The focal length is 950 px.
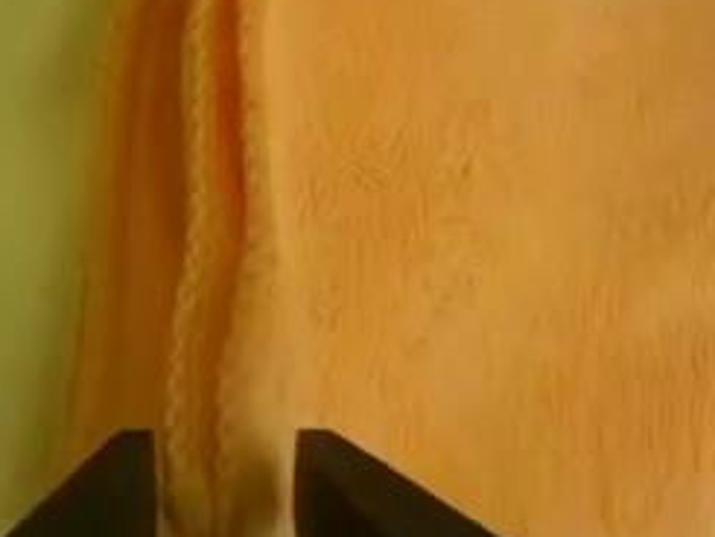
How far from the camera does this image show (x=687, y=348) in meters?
0.19

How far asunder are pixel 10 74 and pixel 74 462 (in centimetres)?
5.5

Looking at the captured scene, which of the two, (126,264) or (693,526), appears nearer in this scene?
(126,264)

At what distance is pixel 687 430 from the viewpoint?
0.19m

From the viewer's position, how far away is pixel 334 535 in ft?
0.30

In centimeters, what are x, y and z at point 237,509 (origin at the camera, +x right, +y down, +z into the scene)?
(-1.4, 2.8, 11.1)

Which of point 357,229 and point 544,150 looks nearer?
point 357,229

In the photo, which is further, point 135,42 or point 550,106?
point 550,106

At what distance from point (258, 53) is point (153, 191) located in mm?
22

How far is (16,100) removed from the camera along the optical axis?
128 mm

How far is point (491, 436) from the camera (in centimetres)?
16.2

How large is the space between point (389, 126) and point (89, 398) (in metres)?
0.06

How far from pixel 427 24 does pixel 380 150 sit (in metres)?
0.02

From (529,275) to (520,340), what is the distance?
0.01 m

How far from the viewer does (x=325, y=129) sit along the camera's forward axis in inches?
5.34

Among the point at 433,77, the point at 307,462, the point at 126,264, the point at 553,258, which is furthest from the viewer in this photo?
the point at 553,258

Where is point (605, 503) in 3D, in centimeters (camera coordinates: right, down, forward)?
(4.2, 4.1, 17.8)

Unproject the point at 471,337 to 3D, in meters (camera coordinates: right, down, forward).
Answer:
(0.017, 0.011, 0.158)

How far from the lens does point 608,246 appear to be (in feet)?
0.58

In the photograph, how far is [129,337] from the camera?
11.8 centimetres

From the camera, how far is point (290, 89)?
0.422ft

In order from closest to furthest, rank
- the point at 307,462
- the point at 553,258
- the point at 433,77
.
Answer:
the point at 307,462, the point at 433,77, the point at 553,258
